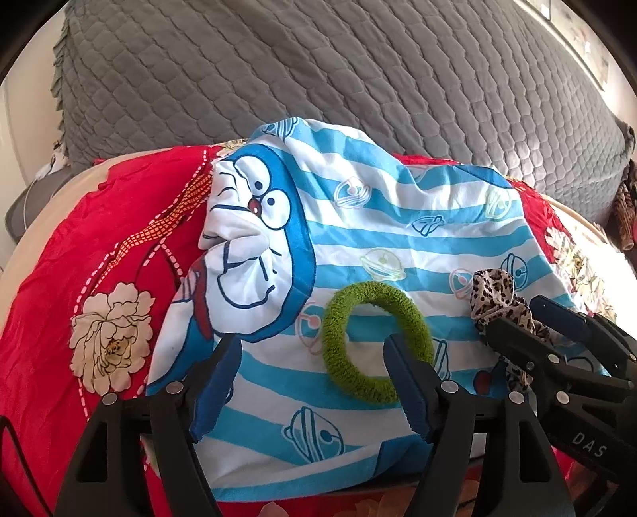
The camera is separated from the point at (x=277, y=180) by 18.8 cm.
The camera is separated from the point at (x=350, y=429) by 12.0 cm.
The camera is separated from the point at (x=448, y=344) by 15.5 cm.
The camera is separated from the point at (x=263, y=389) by 12.4 cm.
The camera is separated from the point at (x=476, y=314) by 15.5 cm.
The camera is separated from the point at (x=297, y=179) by 19.2 cm.
